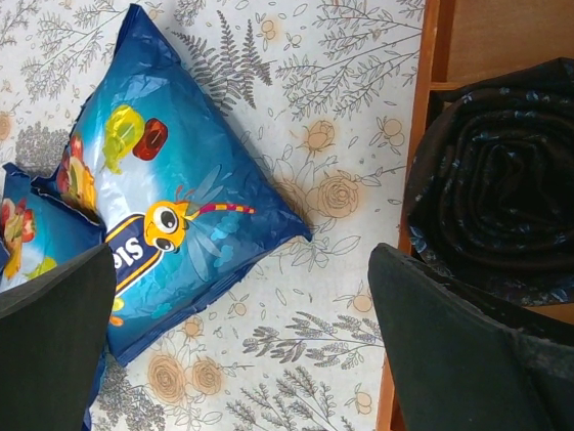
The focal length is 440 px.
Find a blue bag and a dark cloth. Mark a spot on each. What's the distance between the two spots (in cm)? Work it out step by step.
Blue bag: pixel (159, 173), depth ≈ 29.1 cm
Dark cloth: pixel (538, 188), depth ≈ 19.2 cm
Gap in the image plane ≈ 18.5 cm
Depth gap = 29.1 - 19.2 = 9.9 cm
Straight-line distance = sqrt(gap in the image plane^2 + depth gap^2) = sqrt(18.5^2 + 9.9^2) = 21.0 cm
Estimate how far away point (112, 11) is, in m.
0.370
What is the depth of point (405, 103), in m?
0.252
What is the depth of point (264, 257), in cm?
30.3
